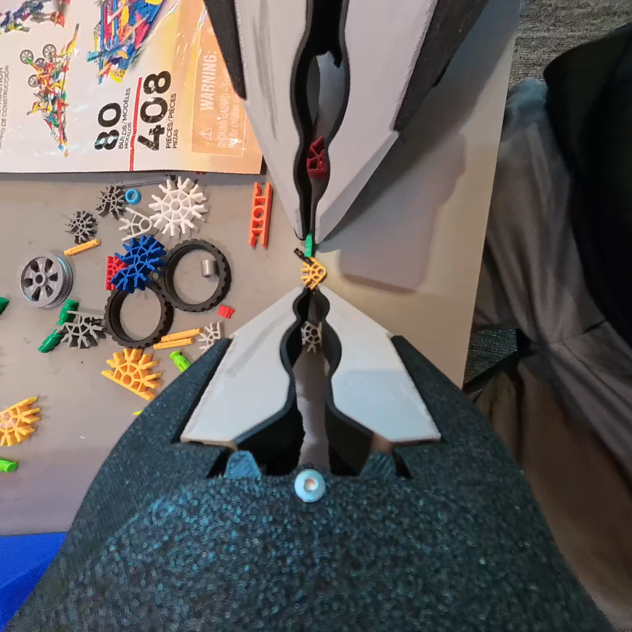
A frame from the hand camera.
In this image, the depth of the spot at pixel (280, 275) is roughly 6.2 in.
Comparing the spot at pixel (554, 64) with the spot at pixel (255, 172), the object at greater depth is the spot at pixel (554, 64).
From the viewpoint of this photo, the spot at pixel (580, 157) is 8.0 in away.
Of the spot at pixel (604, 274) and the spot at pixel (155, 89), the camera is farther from the spot at pixel (604, 274).
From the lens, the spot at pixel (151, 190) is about 6.9 in away.
